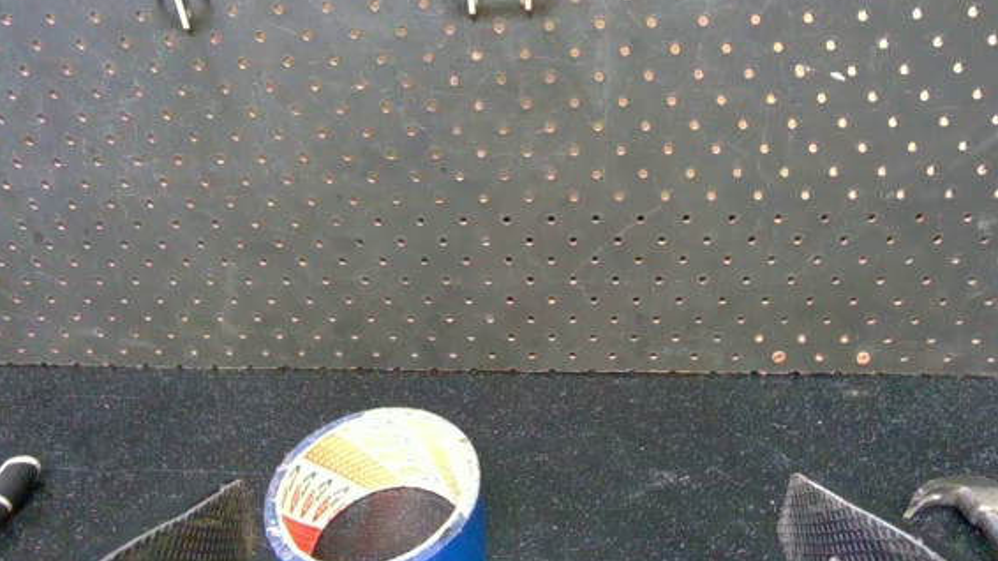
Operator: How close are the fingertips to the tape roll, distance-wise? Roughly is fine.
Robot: 22 centimeters
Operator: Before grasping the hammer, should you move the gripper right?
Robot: yes
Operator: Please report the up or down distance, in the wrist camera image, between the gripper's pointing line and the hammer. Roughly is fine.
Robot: down: 13 centimeters
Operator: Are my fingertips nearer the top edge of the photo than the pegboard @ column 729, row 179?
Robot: no
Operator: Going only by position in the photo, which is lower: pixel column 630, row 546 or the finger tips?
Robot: pixel column 630, row 546
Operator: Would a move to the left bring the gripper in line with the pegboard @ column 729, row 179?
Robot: no
